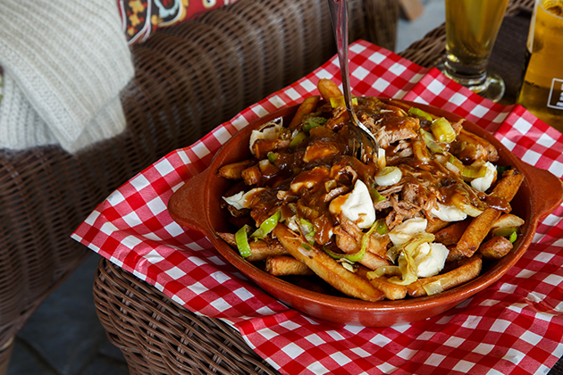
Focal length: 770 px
Input: Find the distance between the sliced leek at (x=243, y=241) and the camera.
Options: 27.7 cm | 14.3 cm | 53.7 cm
Output: 53.7 cm
Input: Find the distance between point (x=164, y=87) and the camera.
Options: 46.2 cm | 144.6 cm | 26.1 cm | 81.7 cm
Output: 81.7 cm
Input: Find the distance between the poutine dish at (x=371, y=203) and the camera.
Options: 25.9 cm | 12.7 cm | 52.5 cm | 6.3 cm
Output: 52.5 cm
Input: Find the distance between the white cheese chunk at (x=356, y=205) and the camera.
Options: 25.3 cm | 52.0 cm
Output: 52.0 cm
Input: Find the distance between the green onion slice at (x=361, y=250) and the camera.
Options: 51.7 cm | 24.0 cm | 11.2 cm
Output: 51.7 cm
Input: Find the distance between the glass bottom at (x=480, y=87) and the camera.
Options: 753.9 cm | 353.3 cm | 77.6 cm | 165.6 cm
Output: 77.6 cm
